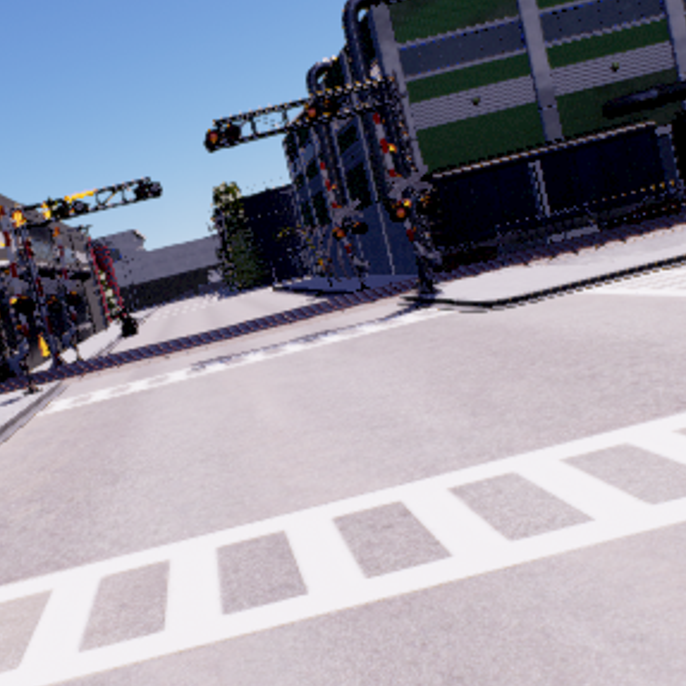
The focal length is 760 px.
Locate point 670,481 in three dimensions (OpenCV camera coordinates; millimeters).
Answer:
(3216, 1398, 8355)

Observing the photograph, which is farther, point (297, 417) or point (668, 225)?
point (668, 225)

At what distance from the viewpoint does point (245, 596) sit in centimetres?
745

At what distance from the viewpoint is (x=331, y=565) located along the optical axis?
782 cm

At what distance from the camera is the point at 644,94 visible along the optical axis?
4429cm

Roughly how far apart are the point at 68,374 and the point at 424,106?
2456cm

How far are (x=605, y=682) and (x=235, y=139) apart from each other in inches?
1111

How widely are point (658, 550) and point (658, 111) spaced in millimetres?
44380

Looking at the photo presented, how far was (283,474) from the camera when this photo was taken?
11.4 metres

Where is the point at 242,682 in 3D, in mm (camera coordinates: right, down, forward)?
(-807, 2642, 5913)

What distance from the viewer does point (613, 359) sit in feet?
47.2

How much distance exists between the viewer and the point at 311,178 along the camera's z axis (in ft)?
236

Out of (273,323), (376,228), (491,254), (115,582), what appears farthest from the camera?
(376,228)

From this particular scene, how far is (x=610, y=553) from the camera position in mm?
7011

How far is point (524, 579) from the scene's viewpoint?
6.80 metres

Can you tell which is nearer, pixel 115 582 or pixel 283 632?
pixel 283 632

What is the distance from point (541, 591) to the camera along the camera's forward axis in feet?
21.5

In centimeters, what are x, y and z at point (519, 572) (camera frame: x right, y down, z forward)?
(147, 198, 695)

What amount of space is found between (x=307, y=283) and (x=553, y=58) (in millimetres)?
34183

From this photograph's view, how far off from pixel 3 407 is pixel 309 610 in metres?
23.1

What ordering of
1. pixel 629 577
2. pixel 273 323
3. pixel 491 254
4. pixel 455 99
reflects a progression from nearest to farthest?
pixel 629 577
pixel 273 323
pixel 491 254
pixel 455 99

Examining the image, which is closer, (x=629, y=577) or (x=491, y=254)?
(x=629, y=577)

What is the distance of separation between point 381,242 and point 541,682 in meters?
48.1
